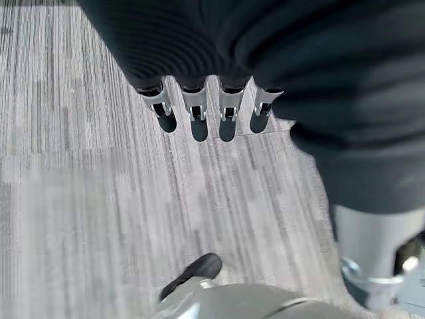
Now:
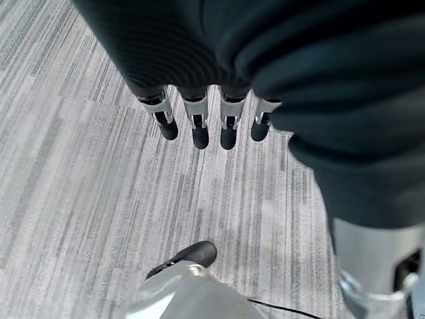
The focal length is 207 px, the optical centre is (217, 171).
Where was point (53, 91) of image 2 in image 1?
out of view
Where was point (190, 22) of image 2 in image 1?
on the gripper
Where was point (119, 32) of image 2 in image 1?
on the gripper
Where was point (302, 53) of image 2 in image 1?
on the gripper
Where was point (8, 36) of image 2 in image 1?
out of view
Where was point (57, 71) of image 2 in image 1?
out of view
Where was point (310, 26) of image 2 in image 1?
on the gripper
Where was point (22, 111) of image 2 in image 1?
out of view
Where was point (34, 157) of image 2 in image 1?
out of view
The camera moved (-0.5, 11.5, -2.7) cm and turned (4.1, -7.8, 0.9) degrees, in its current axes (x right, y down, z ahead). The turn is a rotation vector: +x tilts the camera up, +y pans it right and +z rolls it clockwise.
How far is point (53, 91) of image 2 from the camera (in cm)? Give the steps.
Match in image 1: out of view, so can't triangulate
Depth by eye ~ 65.0 cm
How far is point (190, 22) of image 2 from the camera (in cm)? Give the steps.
Match in image 1: it moves with the camera, so can't triangulate
Depth by eye ~ 6.0 cm
